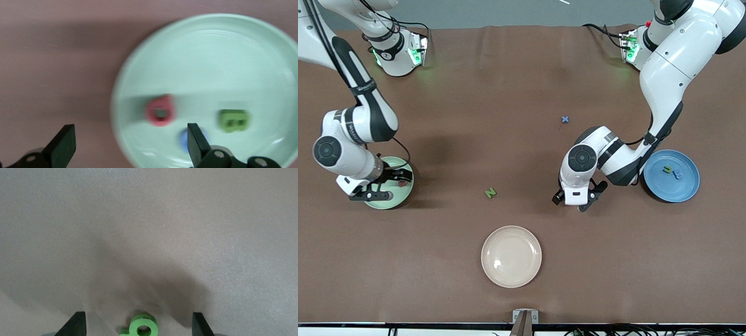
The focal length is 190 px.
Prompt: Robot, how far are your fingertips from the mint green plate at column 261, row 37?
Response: 14.5 centimetres

